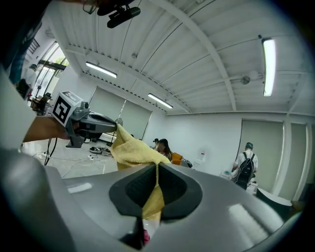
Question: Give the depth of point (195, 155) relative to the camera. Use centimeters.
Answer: ~276.8 centimeters

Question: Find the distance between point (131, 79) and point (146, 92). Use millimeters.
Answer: ~978 millimeters

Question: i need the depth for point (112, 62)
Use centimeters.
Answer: ~165.6 centimeters

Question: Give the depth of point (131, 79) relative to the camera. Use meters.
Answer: ~2.591 meters

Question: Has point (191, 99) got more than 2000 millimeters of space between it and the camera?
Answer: yep

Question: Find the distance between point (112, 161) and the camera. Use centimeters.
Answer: ~208.0 centimeters

